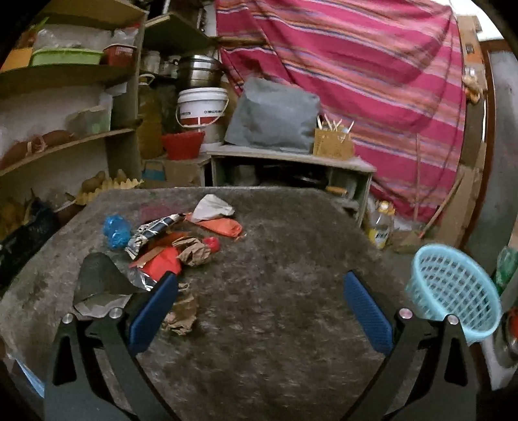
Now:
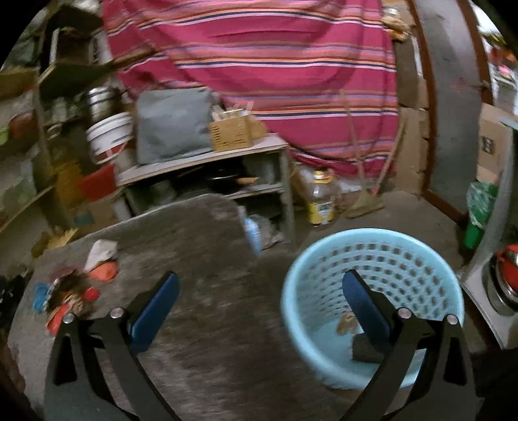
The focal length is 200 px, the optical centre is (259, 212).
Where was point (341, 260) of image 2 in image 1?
[427, 267]
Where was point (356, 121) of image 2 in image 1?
[423, 167]
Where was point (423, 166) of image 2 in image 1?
[466, 224]
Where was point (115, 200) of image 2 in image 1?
[200, 166]
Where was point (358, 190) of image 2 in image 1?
[407, 230]
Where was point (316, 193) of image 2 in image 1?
[377, 221]
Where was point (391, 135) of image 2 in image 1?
[446, 188]
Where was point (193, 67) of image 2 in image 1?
[299, 71]
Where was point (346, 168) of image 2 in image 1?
[403, 207]
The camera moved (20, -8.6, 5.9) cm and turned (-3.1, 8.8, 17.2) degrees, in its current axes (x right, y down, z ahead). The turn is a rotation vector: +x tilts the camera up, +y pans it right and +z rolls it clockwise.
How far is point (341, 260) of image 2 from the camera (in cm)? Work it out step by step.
In image 1: (427, 267)
Lens distortion: too large to triangulate
Depth by eye ≈ 31.4 cm
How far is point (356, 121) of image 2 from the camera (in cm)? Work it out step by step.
In image 1: (423, 167)
Lens distortion: too large to triangulate
Depth by eye ≈ 111.4 cm
